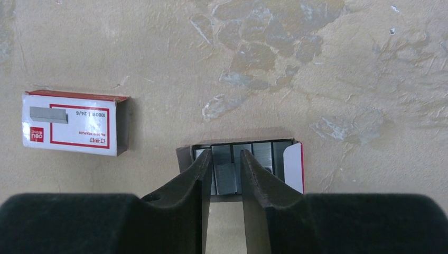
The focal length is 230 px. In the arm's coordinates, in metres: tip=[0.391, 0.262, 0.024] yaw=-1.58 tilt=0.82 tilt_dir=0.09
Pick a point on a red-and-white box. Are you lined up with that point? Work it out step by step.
Red-and-white box: pixel (73, 121)
Going straight down, the gripper lands at: (226, 153)
Error right in the picture: about -0.101 m
Error up in the picture: about 0.022 m
Picture right, in the arm's axes = (cos(yaw), sin(yaw)) = (cos(-1.58), sin(-1.58)) = (-0.009, -1.000)
Picture up, in the arm's axes = (-sin(yaw), cos(yaw)) = (1.000, -0.009)
Move = error right * picture right + error up * picture up = -0.101 * (-0.009, -1.000) + 0.022 * (1.000, -0.009) = (0.023, 0.101) m
New position = tip + move = (0.391, 0.262) + (0.023, 0.101) = (0.414, 0.363) m
Distance to move = sqrt(0.023^2 + 0.101^2) = 0.104 m
Lined up (within 0.02 m)? 0.104 >= 0.02, so no
